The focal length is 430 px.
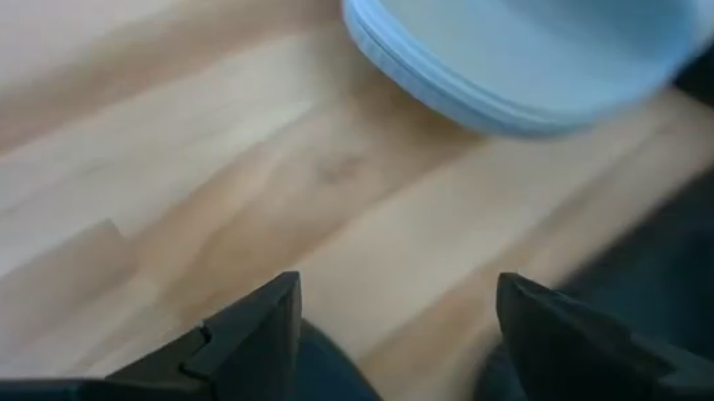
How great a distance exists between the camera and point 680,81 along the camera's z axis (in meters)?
0.20

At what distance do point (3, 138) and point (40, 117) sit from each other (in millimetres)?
11

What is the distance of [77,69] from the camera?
124 mm

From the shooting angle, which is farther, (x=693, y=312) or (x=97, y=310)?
(x=693, y=312)

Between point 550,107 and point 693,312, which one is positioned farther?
point 693,312

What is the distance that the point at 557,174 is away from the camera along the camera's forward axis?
0.600 feet

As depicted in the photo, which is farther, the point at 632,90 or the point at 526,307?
the point at 632,90

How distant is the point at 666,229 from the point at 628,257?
0.02 metres

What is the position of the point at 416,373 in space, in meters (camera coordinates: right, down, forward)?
(0.024, 0.071, 0.173)

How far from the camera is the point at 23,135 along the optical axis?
122mm

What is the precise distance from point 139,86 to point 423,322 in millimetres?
130

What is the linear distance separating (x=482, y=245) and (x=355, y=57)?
8.9 cm

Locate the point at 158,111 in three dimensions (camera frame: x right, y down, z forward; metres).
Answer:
(-0.061, -0.027, 0.132)

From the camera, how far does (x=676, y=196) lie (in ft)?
0.67

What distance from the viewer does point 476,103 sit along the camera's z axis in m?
0.12

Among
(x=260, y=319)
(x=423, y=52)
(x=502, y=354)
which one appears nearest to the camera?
(x=260, y=319)

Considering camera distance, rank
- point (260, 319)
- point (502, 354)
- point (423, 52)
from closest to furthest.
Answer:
point (260, 319)
point (423, 52)
point (502, 354)

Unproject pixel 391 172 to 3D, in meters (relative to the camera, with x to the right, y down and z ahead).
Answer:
(0.013, -0.010, 0.158)

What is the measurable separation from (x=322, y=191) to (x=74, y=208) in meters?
0.08

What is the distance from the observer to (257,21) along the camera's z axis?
0.14 meters

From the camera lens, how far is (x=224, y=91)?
0.14 metres

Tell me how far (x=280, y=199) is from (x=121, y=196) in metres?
0.05

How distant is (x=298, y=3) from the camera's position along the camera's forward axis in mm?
141
